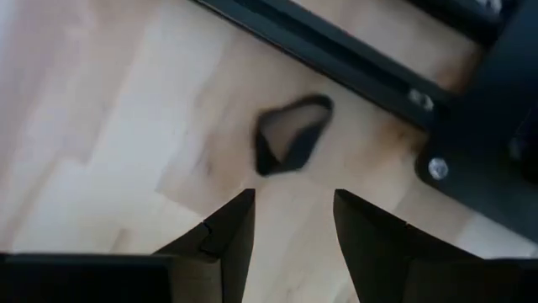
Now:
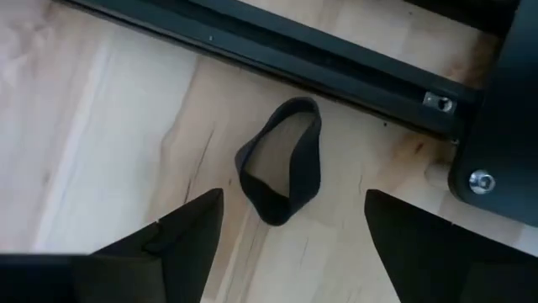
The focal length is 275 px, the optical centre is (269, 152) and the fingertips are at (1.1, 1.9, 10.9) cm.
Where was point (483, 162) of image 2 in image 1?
[444, 153]
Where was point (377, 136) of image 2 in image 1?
[368, 119]
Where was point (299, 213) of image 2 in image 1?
[294, 171]
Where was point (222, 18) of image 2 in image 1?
[266, 7]
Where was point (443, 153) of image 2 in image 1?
[419, 143]
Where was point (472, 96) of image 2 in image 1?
[447, 100]
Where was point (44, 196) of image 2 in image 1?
[102, 122]
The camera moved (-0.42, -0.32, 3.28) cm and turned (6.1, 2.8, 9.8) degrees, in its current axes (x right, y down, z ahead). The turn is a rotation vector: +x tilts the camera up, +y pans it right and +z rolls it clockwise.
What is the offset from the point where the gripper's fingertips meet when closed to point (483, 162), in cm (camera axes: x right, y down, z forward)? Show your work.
Match in image 1: (444, 153)
Lens distortion: small
With the camera's turn undone = (444, 153) rotated by (-6.1, -2.8, -9.8) degrees = (426, 154)
Parallax in x = 426 - 483 = -57 px
Pixels from centre = 426 - 269 = 157 px
Depth = (focal length * move right - pixels from centre * move ahead) / parallax = (275 * (-0.42) - 157 * 3.28) / (-57) = (-115.5 - 514.96) / (-57) = -630.46 / (-57) = 11.1 cm
Right of the camera ~ 8.8 cm
Down from the camera ~ 0.4 cm
From the fingertips = (right, down, depth) - fingertips = (8.8, 0.4, 11.1) - (1.1, 1.9, 10.9) = (7.7, -1.5, 0.2) cm
Would closing now pinch that exact spot? no
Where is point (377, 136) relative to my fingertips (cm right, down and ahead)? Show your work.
Match in image 1: (368, 119)
Lens distortion: small
With the camera's turn undone = (368, 119) rotated by (-6.1, -2.8, -9.8) degrees = (348, 134)
Parallax in x = 348 - 377 = -29 px
Pixels from centre = 348 - 269 = 79 px
Depth = (focal length * move right - pixels from centre * move ahead) / parallax = (275 * (-0.42) - 79 * 3.28) / (-29) = (-115.5 - 259.12) / (-29) = -374.62 / (-29) = 12.9 cm
Right of the camera = (x - centre x) * depth / focal length = (377 - 269) * 12.9 / 275 = 5.1 cm
Down from the camera = (y - centre y) * depth / focal length = (136 - 152) * 12.9 / 275 = -0.8 cm
From the fingertips = (right, down, depth) - fingertips = (5.1, -0.8, 12.9) - (1.1, 1.9, 10.9) = (4.0, -2.7, 2.0) cm
Would closing now pinch that exact spot? no
